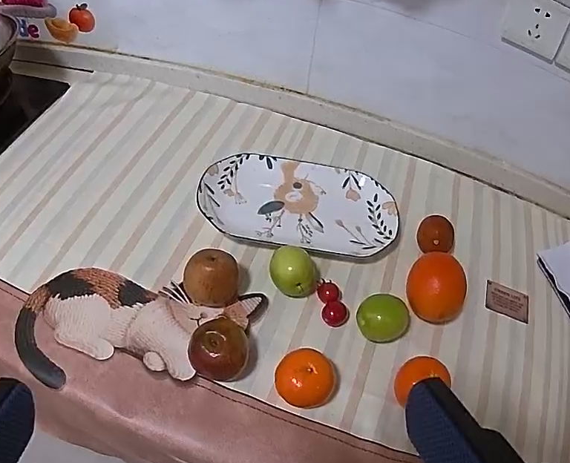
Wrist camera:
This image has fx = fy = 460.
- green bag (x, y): no green bag visible
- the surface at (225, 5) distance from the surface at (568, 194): 26.1 inches
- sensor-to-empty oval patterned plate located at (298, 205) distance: 25.1 inches
